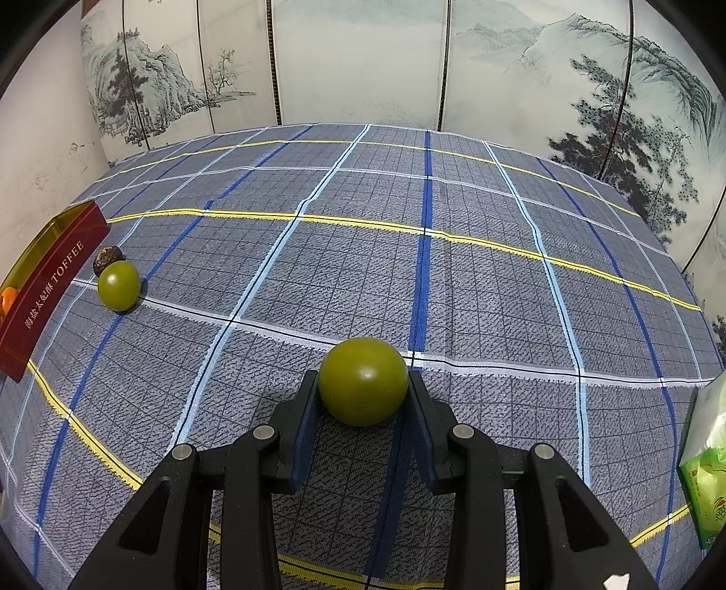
The breadth of the green fruit at [364, 376] is about three centimetres.
